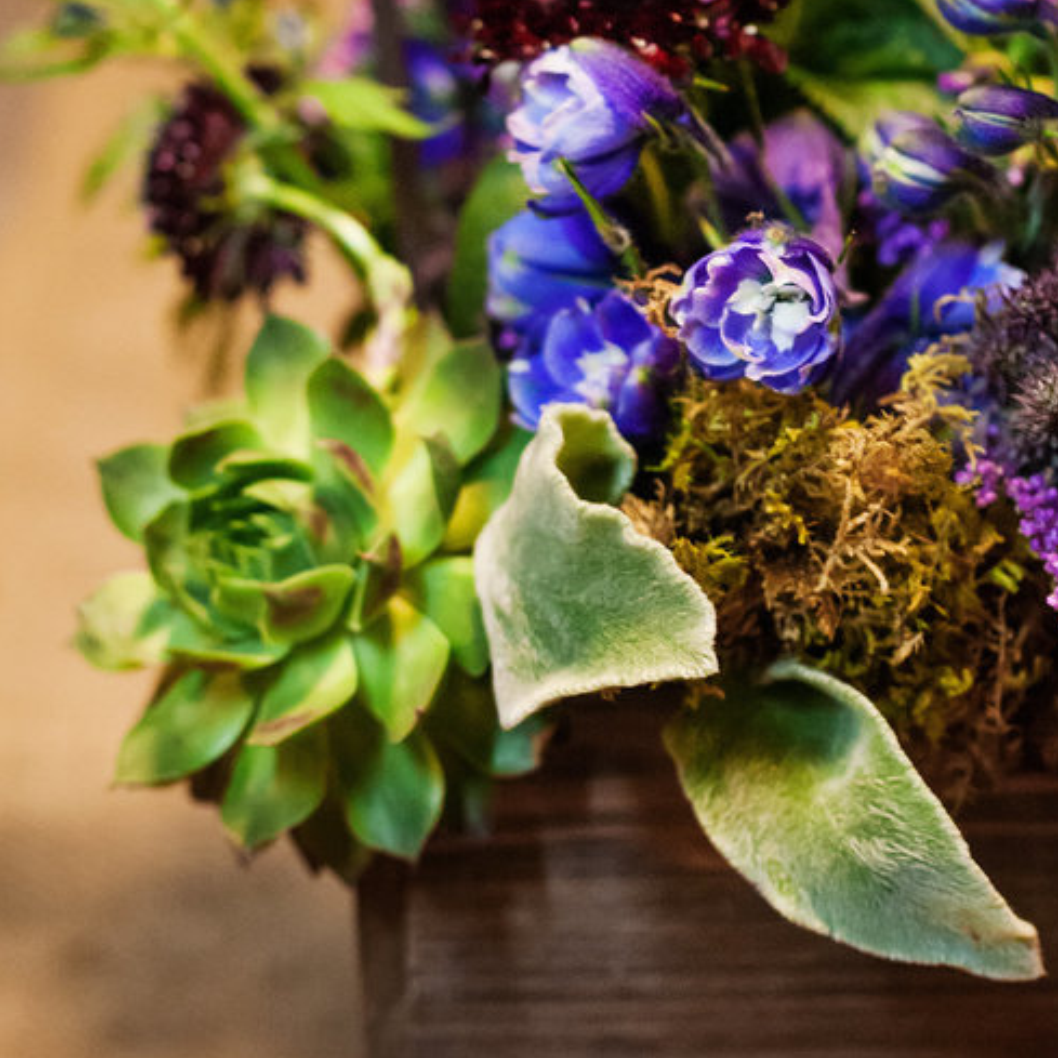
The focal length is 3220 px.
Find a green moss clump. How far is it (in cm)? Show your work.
Pixel: (860, 557)
Opposite edges: (684, 397), (1015, 712)
Apparent size = √((1015 − 684)² + (712 − 397)²) = 457 px
True size ≈ 6.3 cm
Depth = focal length × true size / apparent size = 3220 × 6.3 / 457 = 44.4 cm
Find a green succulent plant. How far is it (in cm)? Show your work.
Pixel: (316, 598)
Opposite edges: (301, 847), (332, 349)
Apparent size = √((332 − 301)² + (847 − 349)²) = 499 px
True size ≈ 7.3 cm
Depth = focal length × true size / apparent size = 3220 × 7.3 / 499 = 47.1 cm
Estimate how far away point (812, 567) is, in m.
0.437
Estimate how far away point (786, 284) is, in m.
0.429
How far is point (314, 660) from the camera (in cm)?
47.0
